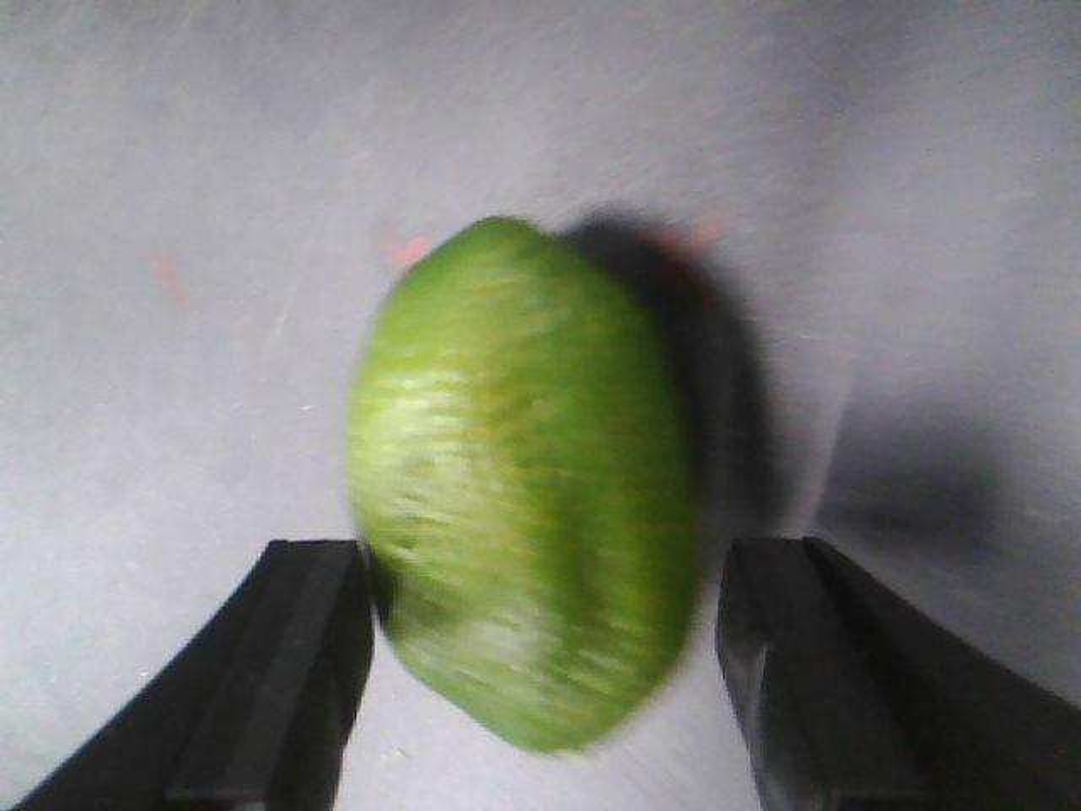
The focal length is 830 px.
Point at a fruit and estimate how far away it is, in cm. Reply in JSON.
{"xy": [519, 460], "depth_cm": 10.8}
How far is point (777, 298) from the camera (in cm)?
13.8
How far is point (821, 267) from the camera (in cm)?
13.6
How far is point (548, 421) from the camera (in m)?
0.108
